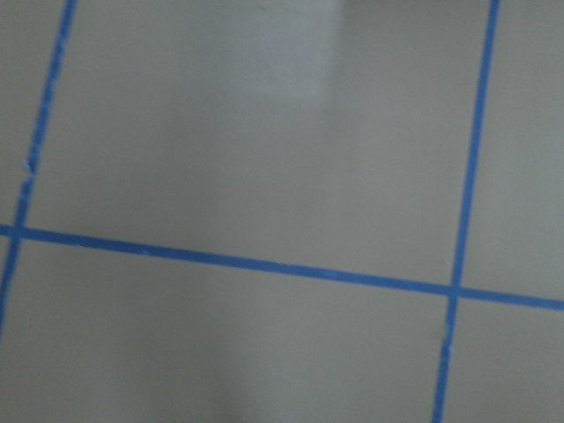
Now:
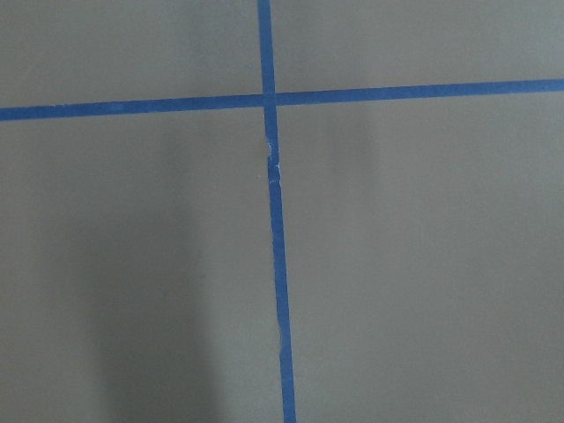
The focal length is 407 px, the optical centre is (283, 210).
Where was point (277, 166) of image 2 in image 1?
[448, 347]
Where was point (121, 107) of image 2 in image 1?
[333, 274]
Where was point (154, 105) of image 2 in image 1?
[361, 278]
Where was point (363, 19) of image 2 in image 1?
[538, 240]
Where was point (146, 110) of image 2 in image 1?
[353, 281]
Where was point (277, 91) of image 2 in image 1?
[462, 286]
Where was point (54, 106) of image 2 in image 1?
[280, 262]
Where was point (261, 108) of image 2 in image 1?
[445, 297]
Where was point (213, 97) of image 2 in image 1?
[409, 280]
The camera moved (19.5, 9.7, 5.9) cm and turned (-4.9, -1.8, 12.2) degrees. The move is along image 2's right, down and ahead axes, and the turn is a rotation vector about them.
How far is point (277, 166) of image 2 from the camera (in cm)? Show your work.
Same point in image 1: (448, 347)
Lens distortion: small
Without the rotation = (448, 347) rotated by (4.9, 1.8, -12.2) degrees = (481, 273)
Shift in x = 481 - 277 = 204 px
Pixels from centre = 481 - 283 = 198 px
Depth = (focal length · move right - pixels from centre · move ahead) / shift = (407 · 19.5 - 198 · 5.9) / 204 = (7936.5 - 1168.2) / 204 = 6768.3 / 204 = 33.2 cm
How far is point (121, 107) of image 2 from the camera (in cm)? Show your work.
Same point in image 1: (333, 274)
Lens distortion: small
Without the rotation = (333, 274) rotated by (4.9, 1.8, -12.2) degrees = (354, 226)
Shift in x = 354 - 121 = 233 px
Pixels from centre = 354 - 283 = 71 px
Depth = (focal length · move right - pixels from centre · move ahead) / shift = (407 · 19.5 - 71 · 5.9) / 233 = (7936.5 - 418.9) / 233 = 7517.6 / 233 = 32.3 cm
